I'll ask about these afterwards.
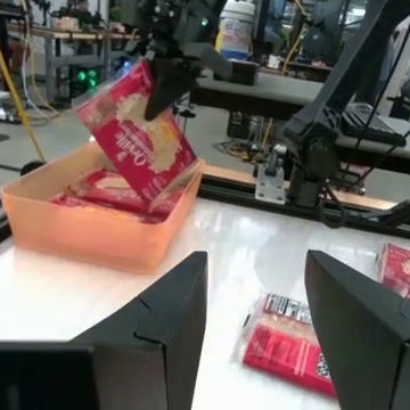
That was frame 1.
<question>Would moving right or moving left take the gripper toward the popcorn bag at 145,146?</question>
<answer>left</answer>
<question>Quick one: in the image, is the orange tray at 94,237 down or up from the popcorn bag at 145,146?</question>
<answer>down</answer>
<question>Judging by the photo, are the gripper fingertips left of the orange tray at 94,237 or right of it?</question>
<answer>right</answer>
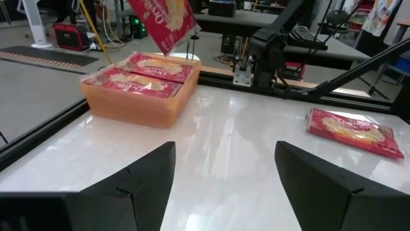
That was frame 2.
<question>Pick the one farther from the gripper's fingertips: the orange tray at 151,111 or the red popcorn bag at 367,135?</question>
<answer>red popcorn bag</answer>
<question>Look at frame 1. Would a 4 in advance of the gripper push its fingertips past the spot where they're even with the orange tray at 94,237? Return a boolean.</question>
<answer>false</answer>
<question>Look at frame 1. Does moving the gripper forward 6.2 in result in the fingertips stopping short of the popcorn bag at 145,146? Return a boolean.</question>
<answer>true</answer>
